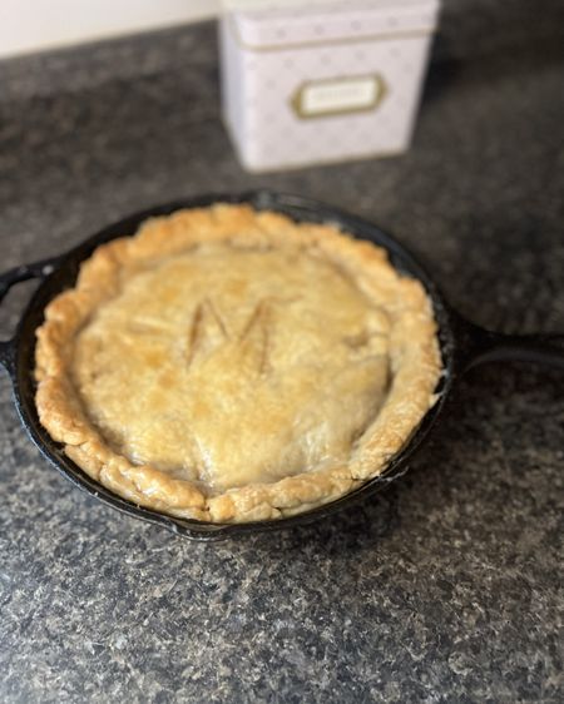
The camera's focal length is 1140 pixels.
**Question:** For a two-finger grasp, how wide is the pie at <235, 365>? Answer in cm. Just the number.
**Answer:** 24.2

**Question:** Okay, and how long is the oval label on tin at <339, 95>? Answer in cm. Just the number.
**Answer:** 7.0

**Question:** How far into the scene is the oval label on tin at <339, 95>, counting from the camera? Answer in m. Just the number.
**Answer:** 0.832

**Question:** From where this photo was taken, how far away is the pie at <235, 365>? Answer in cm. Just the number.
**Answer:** 68.3

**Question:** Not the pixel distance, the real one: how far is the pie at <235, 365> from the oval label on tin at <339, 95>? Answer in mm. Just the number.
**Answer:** 255

